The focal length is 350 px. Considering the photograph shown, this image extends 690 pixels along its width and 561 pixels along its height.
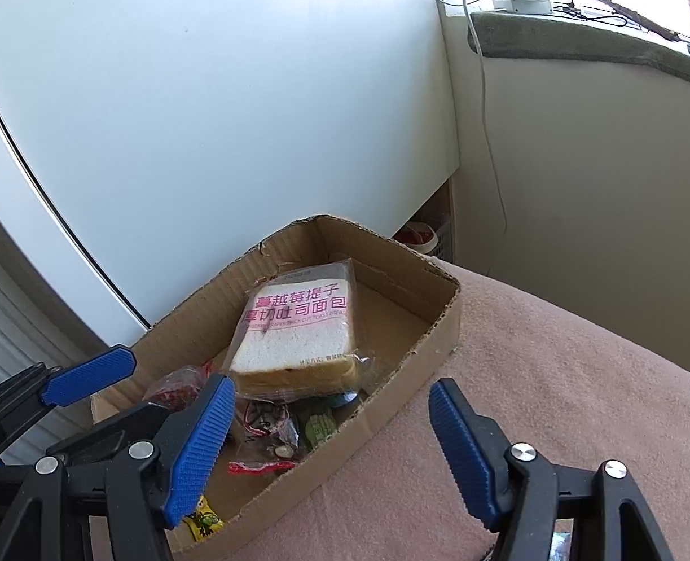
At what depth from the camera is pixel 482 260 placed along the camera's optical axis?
2.505ft

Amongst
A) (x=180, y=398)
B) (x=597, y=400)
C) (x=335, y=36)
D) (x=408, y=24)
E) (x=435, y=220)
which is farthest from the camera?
(x=435, y=220)

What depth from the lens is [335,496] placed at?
0.638ft

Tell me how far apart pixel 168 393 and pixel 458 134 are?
647mm

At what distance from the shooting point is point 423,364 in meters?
0.21

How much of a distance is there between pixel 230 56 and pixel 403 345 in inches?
11.80

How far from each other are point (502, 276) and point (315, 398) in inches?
25.64

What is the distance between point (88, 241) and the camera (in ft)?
0.74

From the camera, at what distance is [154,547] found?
0.04m

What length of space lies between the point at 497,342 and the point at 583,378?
76mm

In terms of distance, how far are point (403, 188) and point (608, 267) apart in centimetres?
42.8

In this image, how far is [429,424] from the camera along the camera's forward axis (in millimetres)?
218

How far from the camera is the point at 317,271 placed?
0.27 metres

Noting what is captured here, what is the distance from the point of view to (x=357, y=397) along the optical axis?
23.7cm

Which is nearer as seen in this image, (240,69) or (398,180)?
(240,69)

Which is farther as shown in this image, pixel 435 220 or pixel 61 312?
pixel 435 220

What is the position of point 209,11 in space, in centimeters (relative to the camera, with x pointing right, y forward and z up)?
(-11.7, 22.5, 24.4)

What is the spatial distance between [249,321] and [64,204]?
179 mm

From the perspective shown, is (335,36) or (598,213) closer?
(335,36)

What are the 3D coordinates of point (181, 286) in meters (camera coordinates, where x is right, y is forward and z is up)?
(-0.159, 0.313, -0.005)

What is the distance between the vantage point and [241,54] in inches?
10.62

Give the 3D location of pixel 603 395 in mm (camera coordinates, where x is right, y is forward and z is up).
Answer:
(188, 189, -80)

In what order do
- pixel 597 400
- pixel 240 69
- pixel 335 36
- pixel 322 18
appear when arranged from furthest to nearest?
pixel 335 36 > pixel 322 18 > pixel 240 69 > pixel 597 400
